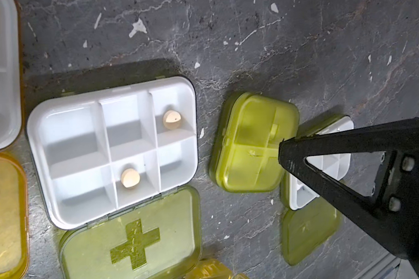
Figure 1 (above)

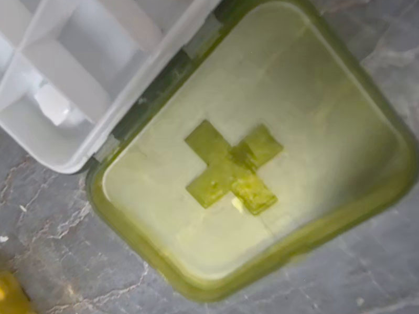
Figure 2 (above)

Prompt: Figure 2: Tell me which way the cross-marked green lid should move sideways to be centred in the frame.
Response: left

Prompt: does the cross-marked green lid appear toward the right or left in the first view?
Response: left

